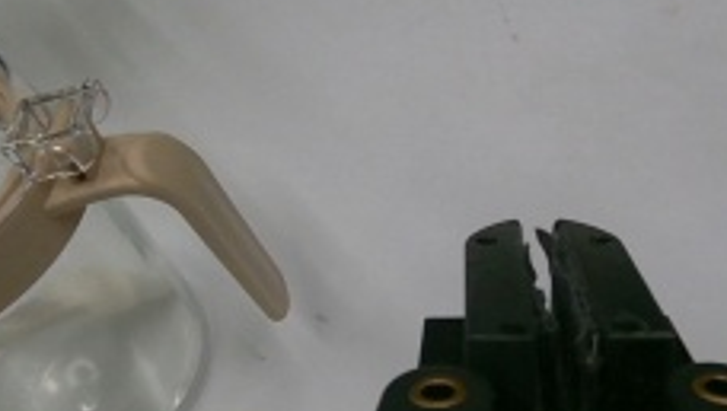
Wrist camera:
So how much further back is the spot at pixel <384, 144> than the tan lever near <221, 227>, then? Give it in centimeters. -> 10.0 cm
Along the viewing direction, how far away is the spot at pixel <282, 119>? Give it in centimeters. -> 30.0 cm
Straight-line distance, the tan lever near <221, 227> to the spot at pixel <499, 218>? Give it in centimeters. -> 10.4 cm
Report the depth value at the spot at pixel <294, 301>. Give it in centimeters. -> 23.9 cm
Is the spot at pixel <291, 317> in front of the spot at pixel <164, 116>, as seen from the camera? -> yes
Is distance camera to the spot at pixel <499, 218> smaller than 16 cm? -> no
What depth does the camera see the spot at pixel <310, 234> at? Give it in centimeters. -> 25.6 cm
